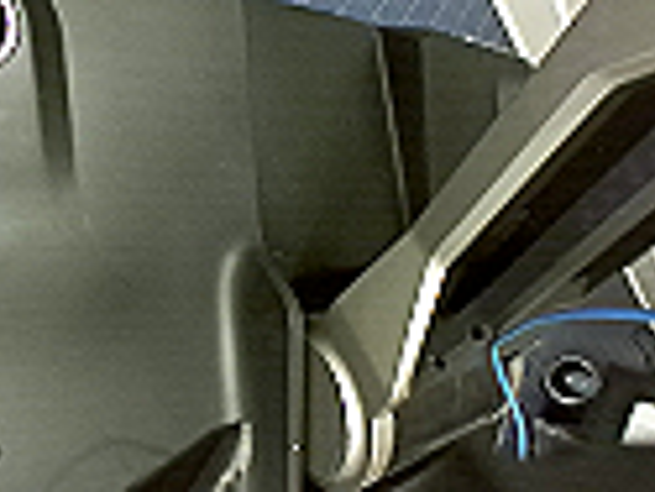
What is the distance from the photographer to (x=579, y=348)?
1424 millimetres

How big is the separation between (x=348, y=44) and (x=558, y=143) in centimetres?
30.1

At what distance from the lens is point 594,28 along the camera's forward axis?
20.2cm

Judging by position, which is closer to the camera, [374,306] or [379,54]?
[374,306]

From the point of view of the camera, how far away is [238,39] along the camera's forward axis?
0.34m

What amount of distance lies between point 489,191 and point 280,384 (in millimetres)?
188

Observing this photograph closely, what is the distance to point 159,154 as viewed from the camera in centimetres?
30.3

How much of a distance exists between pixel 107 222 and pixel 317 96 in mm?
228

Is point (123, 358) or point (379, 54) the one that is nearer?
point (123, 358)

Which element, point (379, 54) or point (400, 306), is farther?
point (379, 54)

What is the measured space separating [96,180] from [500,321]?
245 mm

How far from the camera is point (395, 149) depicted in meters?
0.48

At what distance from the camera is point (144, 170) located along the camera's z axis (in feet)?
0.97

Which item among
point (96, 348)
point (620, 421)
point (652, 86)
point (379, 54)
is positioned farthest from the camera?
point (620, 421)

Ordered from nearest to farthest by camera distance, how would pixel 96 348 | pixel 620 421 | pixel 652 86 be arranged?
1. pixel 652 86
2. pixel 96 348
3. pixel 620 421

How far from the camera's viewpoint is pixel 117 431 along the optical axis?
0.928 ft

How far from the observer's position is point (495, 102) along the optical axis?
0.53 m

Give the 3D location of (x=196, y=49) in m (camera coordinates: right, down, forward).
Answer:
(-0.089, -0.134, 0.319)

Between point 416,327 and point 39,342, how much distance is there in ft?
0.71

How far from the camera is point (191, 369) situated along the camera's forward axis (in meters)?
0.31

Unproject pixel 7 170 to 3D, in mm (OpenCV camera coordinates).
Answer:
(-176, -42, 251)

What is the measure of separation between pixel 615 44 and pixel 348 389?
0.743ft

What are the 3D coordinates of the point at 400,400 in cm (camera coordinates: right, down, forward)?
(4.4, 9.4, 28.3)
